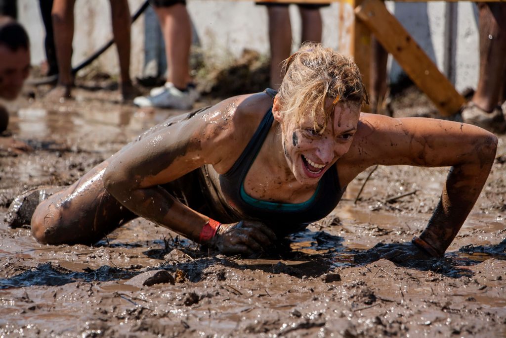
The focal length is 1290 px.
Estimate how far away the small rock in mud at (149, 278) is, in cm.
528.9
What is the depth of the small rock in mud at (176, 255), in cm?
601.6
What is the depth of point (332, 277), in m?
5.316
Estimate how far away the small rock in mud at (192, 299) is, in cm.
486.7
